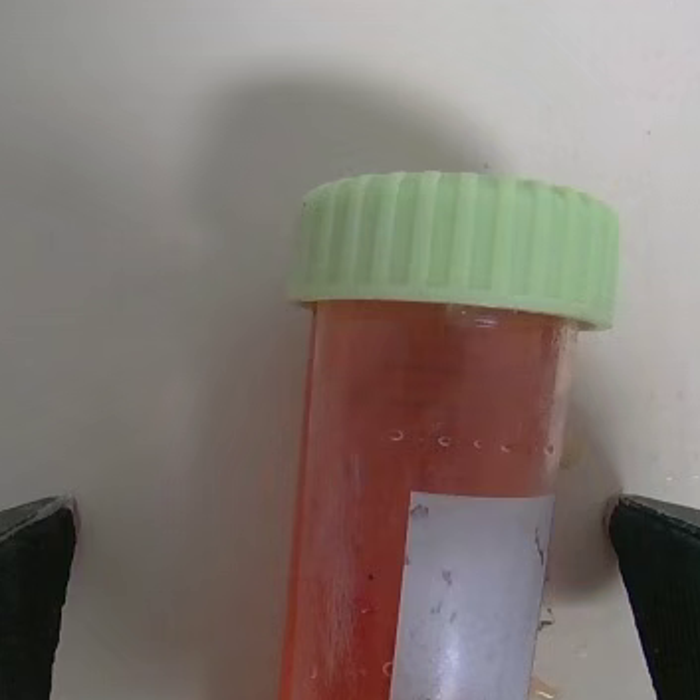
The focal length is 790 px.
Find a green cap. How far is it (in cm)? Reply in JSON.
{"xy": [409, 236], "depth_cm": 7.6}
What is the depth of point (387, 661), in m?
0.084
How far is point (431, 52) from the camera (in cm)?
9.6
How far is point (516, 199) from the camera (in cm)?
7.5
